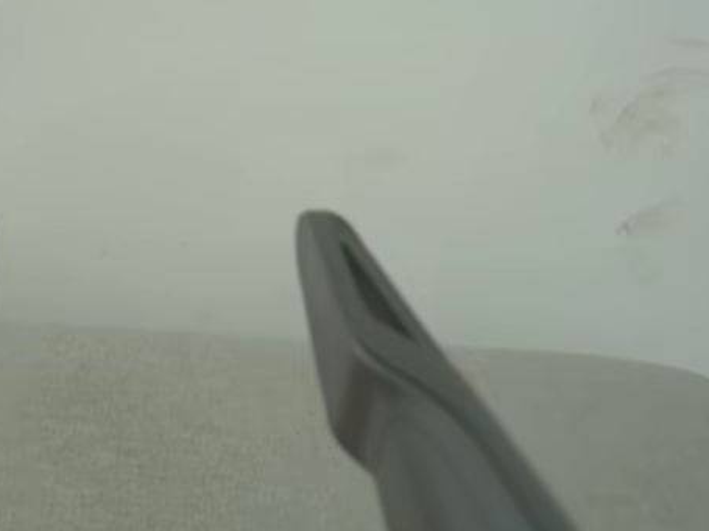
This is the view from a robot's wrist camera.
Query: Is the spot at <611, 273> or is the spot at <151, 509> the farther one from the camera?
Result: spot at <611, 273>
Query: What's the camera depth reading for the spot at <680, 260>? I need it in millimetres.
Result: 712
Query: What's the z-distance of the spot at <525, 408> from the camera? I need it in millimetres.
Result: 451
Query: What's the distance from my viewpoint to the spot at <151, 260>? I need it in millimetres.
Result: 630
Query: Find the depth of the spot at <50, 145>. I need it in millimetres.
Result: 571
